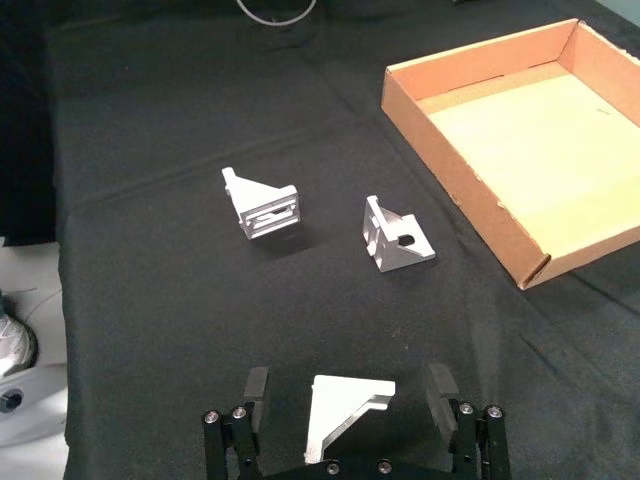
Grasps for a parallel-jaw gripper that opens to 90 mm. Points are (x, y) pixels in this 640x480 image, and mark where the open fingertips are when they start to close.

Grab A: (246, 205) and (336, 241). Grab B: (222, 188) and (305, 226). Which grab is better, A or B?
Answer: B

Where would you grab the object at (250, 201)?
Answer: [[225, 223], [300, 195]]

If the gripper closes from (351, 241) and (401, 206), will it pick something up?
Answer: Yes

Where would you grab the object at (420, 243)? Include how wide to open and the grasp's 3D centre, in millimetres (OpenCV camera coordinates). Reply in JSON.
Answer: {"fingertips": [[339, 252], [442, 208]], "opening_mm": 84, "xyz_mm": [51, -8, 274]}

